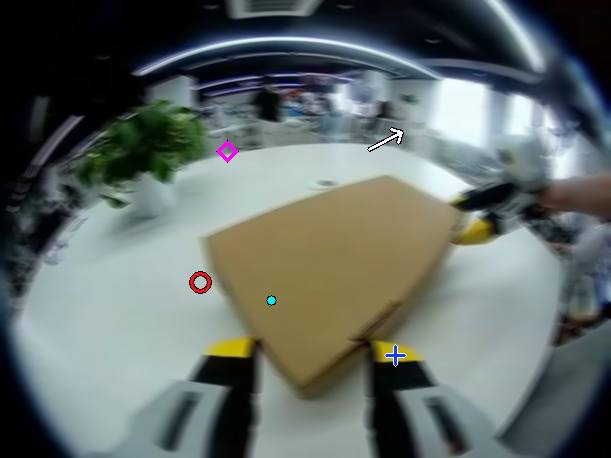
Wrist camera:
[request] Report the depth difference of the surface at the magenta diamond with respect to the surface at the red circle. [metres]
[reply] 2.260 m
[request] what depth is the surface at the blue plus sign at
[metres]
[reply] 0.084 m
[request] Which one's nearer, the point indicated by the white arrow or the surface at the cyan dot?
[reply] the surface at the cyan dot
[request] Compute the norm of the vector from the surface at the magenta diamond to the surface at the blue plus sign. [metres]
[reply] 3.133 m
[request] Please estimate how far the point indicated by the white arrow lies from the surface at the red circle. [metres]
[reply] 3.526 m
